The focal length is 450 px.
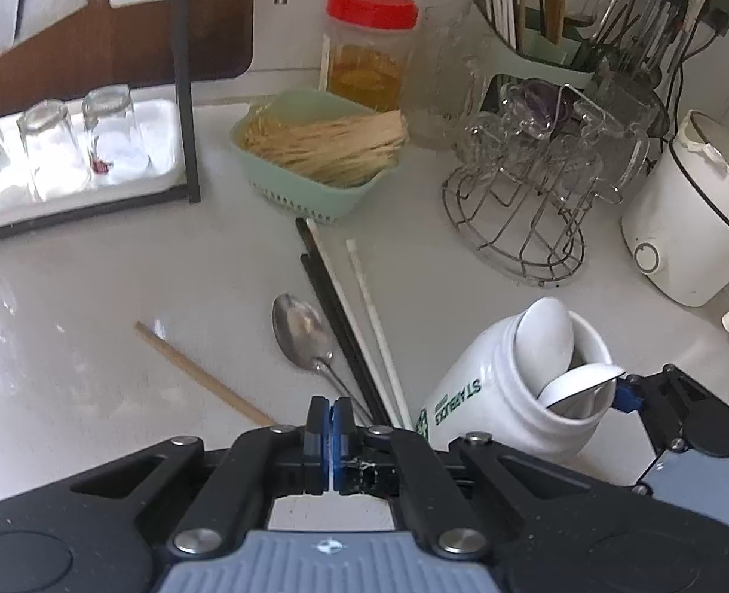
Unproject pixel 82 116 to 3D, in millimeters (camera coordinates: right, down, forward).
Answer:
(-250, -165, 322)

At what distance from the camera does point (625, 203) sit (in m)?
0.538

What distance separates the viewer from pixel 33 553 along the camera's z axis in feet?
0.150

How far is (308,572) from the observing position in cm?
5.5

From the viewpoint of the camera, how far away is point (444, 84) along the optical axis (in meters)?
0.444

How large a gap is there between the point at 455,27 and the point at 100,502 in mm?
500

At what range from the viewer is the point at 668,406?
0.638 feet

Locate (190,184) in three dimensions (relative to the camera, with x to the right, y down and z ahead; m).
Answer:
(-0.150, -0.099, 0.364)

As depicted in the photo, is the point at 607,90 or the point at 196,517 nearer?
the point at 196,517

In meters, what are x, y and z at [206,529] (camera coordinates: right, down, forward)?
(-0.024, 0.036, 0.060)

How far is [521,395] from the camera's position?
197 millimetres

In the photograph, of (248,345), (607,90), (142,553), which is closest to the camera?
(142,553)

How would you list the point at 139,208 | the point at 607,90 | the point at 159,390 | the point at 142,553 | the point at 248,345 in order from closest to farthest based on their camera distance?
the point at 142,553, the point at 159,390, the point at 248,345, the point at 139,208, the point at 607,90

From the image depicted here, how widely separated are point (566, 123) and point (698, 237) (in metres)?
0.191

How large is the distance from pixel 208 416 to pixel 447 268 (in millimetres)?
237

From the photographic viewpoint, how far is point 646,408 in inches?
8.10

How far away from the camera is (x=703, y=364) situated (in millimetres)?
404

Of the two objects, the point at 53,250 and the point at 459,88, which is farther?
the point at 459,88

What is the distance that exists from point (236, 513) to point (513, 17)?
0.487 metres

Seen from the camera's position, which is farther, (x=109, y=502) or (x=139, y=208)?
(x=139, y=208)

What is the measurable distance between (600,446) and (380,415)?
0.193 m

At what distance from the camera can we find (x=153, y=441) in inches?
10.19

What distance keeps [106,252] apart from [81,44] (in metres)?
0.195
